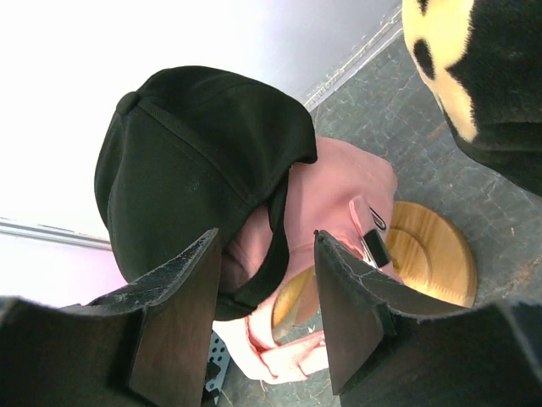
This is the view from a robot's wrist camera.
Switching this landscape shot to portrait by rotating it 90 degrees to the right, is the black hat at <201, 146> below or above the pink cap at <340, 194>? above
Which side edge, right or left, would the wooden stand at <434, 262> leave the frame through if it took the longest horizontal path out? left
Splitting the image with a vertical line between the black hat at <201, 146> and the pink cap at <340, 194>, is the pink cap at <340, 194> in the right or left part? right
